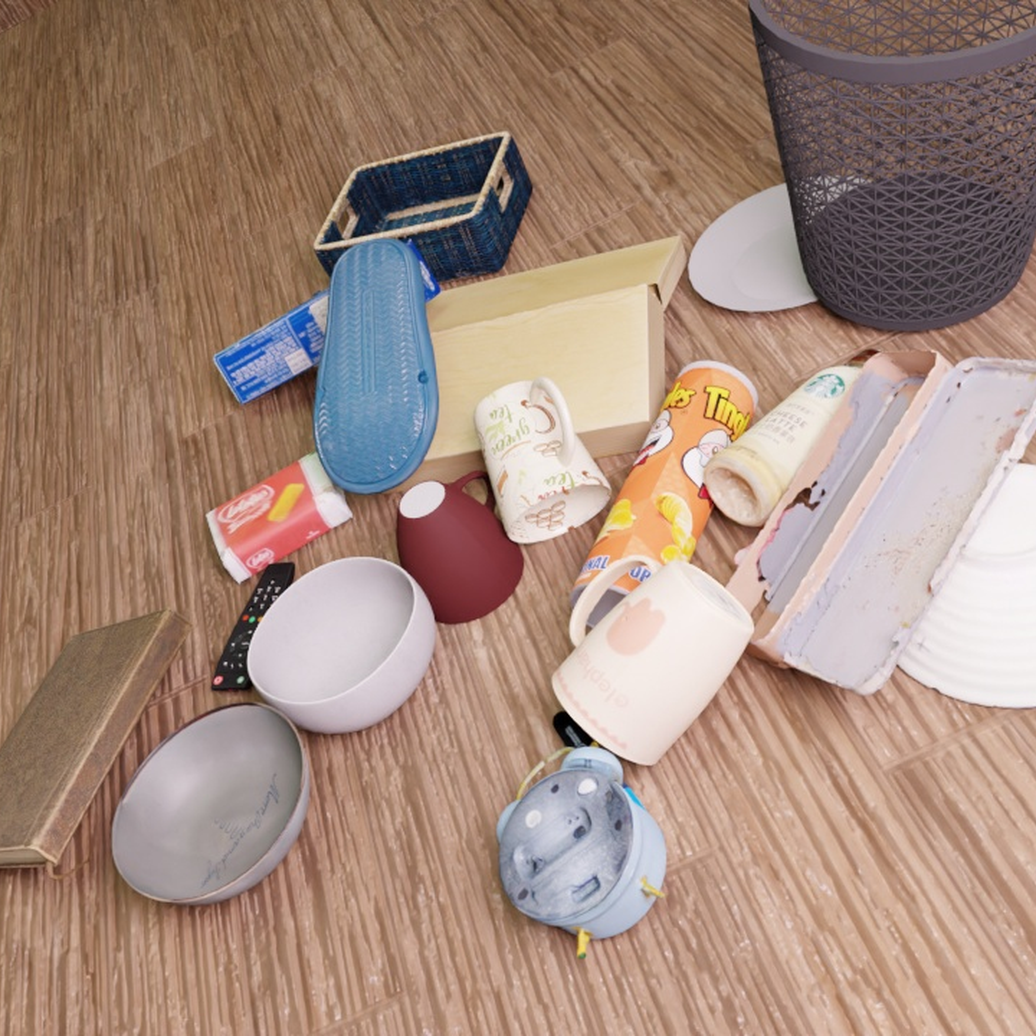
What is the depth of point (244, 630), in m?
1.037
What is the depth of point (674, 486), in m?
0.885
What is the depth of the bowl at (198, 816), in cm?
88.3
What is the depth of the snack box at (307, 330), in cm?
120.3
